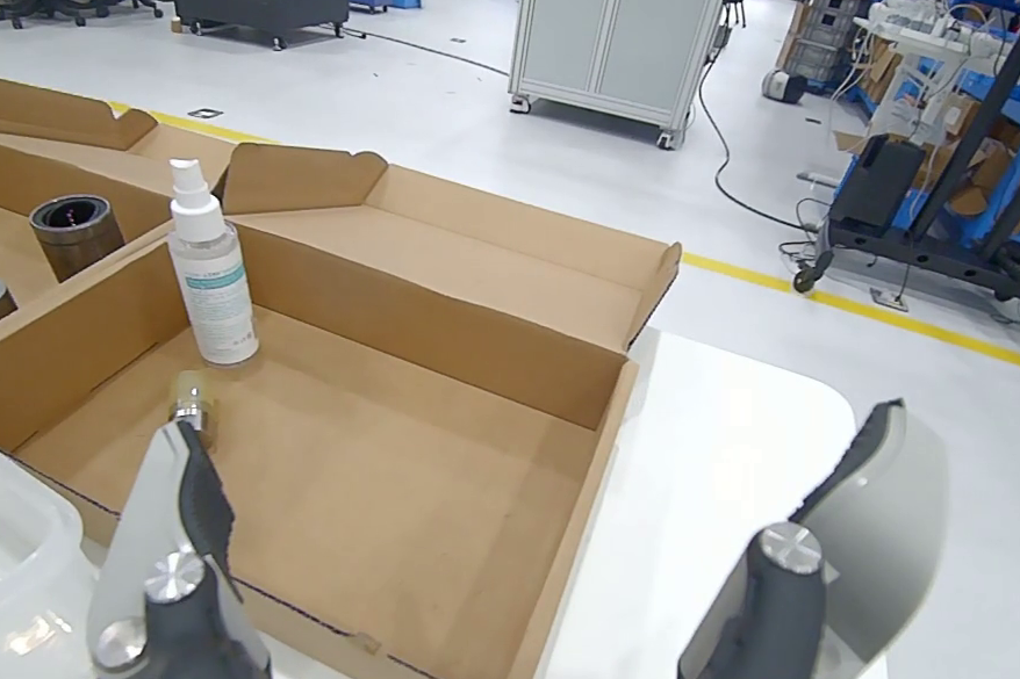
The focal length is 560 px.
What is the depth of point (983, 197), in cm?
192.8
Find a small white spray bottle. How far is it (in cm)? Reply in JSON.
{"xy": [203, 243], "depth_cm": 32.5}
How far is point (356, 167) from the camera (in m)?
0.559
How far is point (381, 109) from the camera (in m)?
2.759
